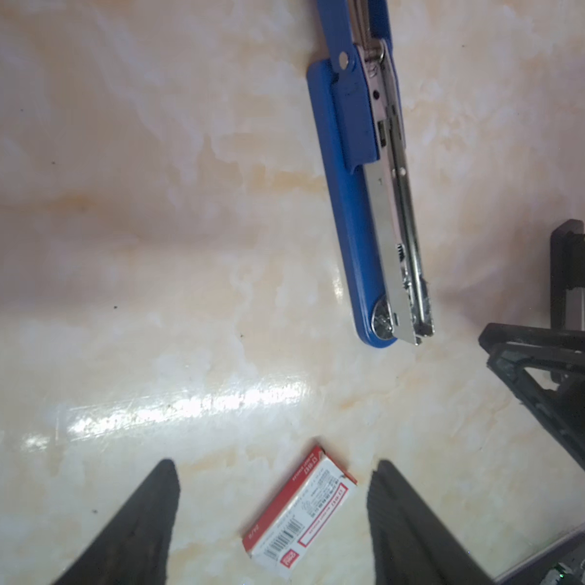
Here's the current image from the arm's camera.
What's the lateral misalignment of the small white-and-red barcoded box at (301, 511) relative to the jaws (millimeters)? Reply in plain English.
Answer:
18mm to the right to line up with the small white-and-red barcoded box.
What's the distance from my viewpoint to the small white-and-red barcoded box (millimeters)? Tell me briefly.
Answer:
Its depth is about 198mm.
Determine the vertical component, in the gripper camera image, of the small white-and-red barcoded box's offset from the gripper's pointing line. I need it in millimeters. Tell me briefly.
Answer:
Estimate: 112mm down.
